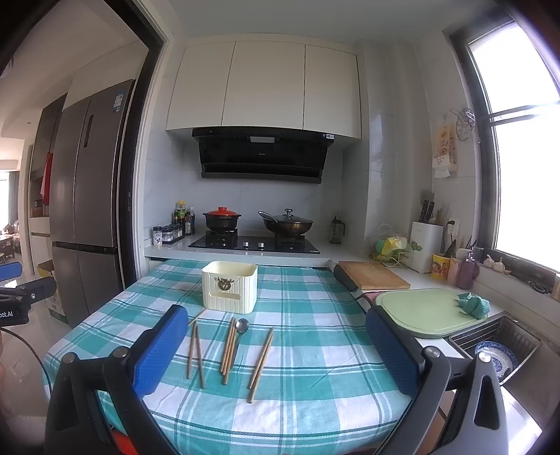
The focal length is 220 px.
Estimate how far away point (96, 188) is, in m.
0.925
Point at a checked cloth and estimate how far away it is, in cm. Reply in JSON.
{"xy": [327, 395], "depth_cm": 32.4}
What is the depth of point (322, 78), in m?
1.103
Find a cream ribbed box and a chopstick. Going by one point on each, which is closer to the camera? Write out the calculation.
Cream ribbed box: pixel (228, 283), depth: about 61.2 cm
Chopstick: pixel (269, 340), depth: about 50.6 cm
Depths: 50.6 < 61.2
Closer: chopstick
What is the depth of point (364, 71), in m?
1.020
